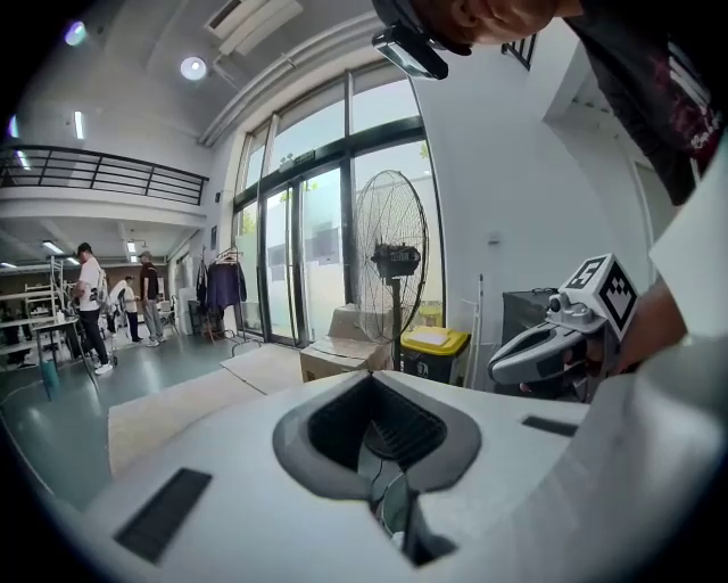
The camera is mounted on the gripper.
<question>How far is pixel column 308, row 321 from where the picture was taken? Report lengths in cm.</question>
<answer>214 cm</answer>
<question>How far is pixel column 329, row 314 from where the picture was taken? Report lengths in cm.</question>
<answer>202 cm</answer>
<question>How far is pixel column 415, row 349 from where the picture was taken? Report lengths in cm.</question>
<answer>99 cm</answer>
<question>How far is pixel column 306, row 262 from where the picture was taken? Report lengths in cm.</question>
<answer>209 cm</answer>
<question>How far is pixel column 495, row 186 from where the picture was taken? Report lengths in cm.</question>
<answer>101 cm</answer>
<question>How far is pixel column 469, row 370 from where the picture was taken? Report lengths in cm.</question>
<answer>100 cm</answer>
